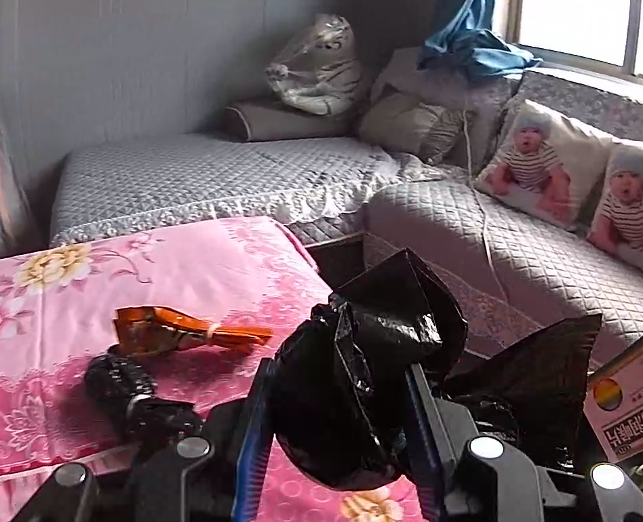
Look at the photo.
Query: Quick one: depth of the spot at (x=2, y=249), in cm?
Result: 115.0
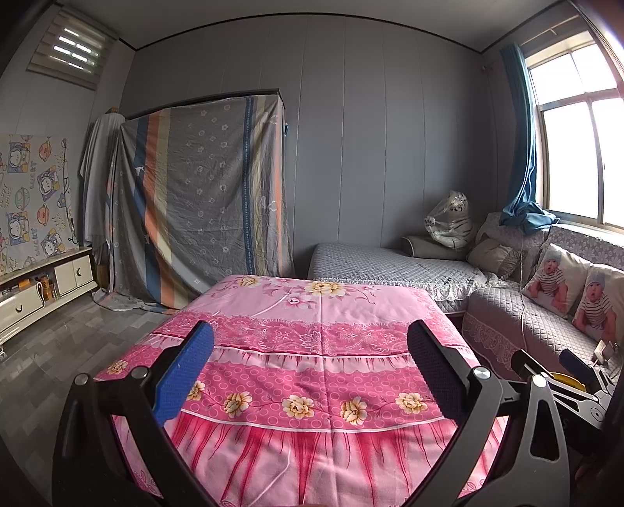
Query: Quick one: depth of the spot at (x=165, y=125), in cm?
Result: 141.2
